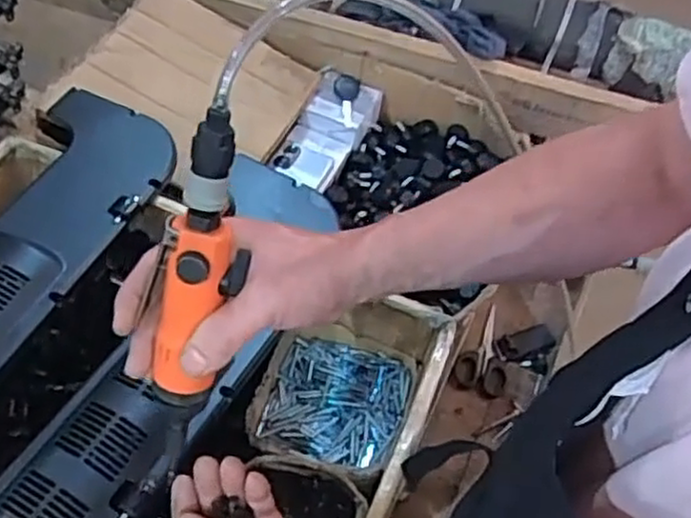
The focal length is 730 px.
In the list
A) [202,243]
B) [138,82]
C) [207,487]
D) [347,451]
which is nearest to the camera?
[202,243]

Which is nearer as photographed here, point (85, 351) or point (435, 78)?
point (85, 351)

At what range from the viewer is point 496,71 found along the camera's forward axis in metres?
0.933

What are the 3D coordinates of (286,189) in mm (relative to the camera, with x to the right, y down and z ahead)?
(-63, -73, 763)

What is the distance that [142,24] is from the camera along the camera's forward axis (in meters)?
0.952

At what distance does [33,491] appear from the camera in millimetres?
551

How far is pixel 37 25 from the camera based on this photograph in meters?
1.955

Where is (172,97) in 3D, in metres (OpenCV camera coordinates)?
(-0.221, -0.204, 0.921)

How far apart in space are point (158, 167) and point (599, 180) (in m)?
0.462

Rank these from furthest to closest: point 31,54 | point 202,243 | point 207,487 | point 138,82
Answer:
point 31,54
point 138,82
point 207,487
point 202,243

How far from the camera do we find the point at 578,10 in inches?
38.28

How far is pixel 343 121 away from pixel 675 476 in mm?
705

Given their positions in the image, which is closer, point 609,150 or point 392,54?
point 609,150

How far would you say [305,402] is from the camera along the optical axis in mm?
789

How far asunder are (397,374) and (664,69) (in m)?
0.541

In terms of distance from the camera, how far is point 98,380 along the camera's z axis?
0.611 meters

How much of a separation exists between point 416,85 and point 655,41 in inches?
12.17

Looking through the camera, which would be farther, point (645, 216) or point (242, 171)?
point (242, 171)

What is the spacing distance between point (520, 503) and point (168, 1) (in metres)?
0.808

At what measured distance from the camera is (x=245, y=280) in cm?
45.3

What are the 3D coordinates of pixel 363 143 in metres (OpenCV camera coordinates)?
(0.022, -0.154, 0.983)

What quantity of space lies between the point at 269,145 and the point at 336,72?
14.1 cm

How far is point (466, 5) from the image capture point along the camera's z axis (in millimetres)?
978
